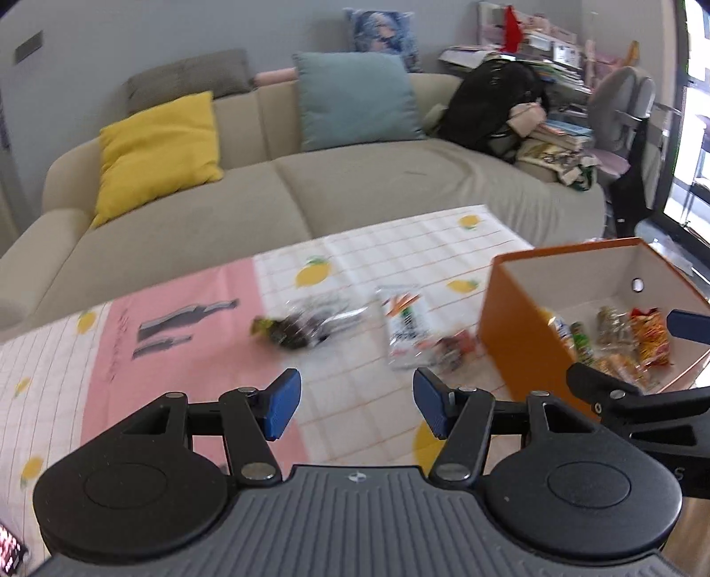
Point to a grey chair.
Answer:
[621, 111]

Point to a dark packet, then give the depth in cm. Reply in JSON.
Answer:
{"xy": [306, 326], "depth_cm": 36.2}

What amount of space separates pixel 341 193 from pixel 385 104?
1.828 ft

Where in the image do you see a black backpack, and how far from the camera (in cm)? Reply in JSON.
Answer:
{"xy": [488, 102], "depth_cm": 92.7}

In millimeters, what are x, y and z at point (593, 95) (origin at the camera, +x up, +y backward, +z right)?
(763, -835, 897)

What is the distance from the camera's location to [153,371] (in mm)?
370

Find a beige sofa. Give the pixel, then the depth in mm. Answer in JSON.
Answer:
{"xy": [355, 187], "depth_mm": 768}

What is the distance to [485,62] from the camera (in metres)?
0.946

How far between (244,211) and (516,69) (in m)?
1.017

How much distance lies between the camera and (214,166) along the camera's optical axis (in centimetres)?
88.4

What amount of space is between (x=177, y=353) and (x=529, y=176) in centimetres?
99.8

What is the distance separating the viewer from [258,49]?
1035 mm

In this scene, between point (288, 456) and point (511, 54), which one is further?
point (511, 54)

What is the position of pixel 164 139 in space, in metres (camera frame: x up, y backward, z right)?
(0.499, -0.833, -0.612)

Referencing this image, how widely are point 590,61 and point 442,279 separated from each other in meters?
1.954

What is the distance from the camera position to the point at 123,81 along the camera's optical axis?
0.877m

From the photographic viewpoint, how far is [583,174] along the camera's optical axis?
0.833 metres

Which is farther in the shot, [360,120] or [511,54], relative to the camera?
[511,54]

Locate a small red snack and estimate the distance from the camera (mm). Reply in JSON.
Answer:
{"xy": [453, 349], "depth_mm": 347}

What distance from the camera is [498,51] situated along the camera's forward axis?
117.2 cm

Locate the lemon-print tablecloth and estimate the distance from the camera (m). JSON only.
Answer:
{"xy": [355, 249], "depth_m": 0.567}

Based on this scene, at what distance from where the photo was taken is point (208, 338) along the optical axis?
1.364 feet

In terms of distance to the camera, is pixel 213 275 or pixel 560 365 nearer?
pixel 560 365
